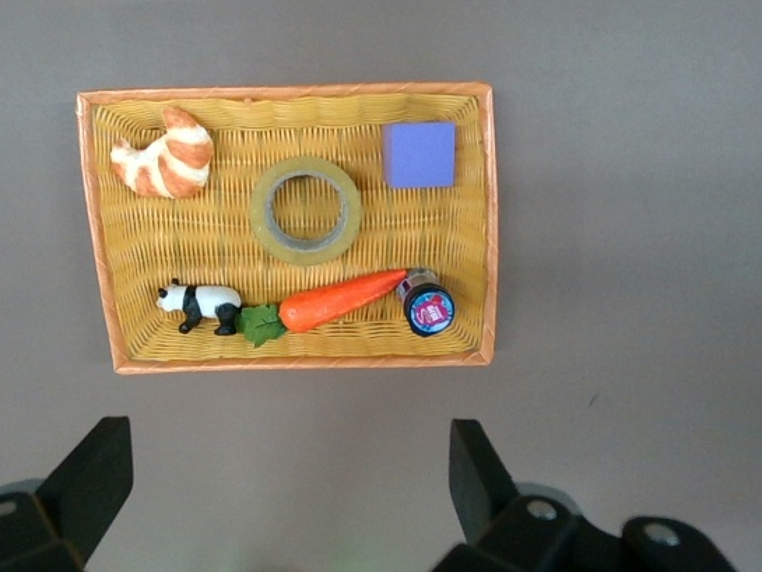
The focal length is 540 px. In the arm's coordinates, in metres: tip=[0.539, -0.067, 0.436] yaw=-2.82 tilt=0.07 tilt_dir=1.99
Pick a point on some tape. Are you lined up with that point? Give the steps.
Tape: pixel (297, 251)
Where the gripper would land: (312, 244)
Error right in the picture ≈ -0.015 m
Error up in the picture ≈ -0.004 m
Picture right, in the arm's axes = (cos(yaw), sin(yaw)) = (cos(-2.82), sin(-2.82)) = (-0.949, -0.316)
Picture up, in the arm's axes = (-sin(yaw), cos(yaw)) = (0.316, -0.949)
Move = error right × picture right + error up × picture up = -0.015 × (-0.949, -0.316) + (-0.004) × (0.316, -0.949) = (0.013, 0.009) m
Goal = tip + move = (0.539, -0.067) + (0.013, 0.009) = (0.552, -0.058) m
Length of the move = √(0.013² + 0.009²) = 0.016 m
Lined up (within 0.02 m)? 0.016 < 0.02, so yes
